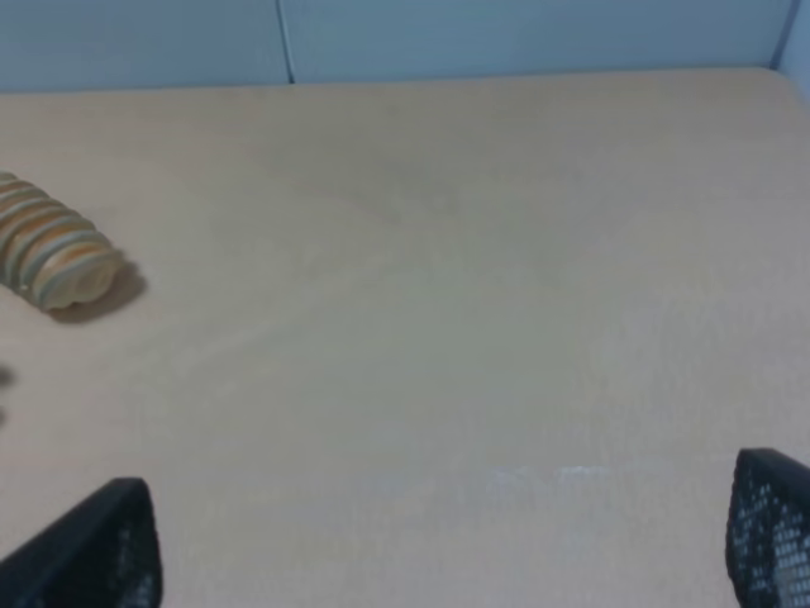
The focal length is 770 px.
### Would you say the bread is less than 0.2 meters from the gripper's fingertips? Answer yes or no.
No.

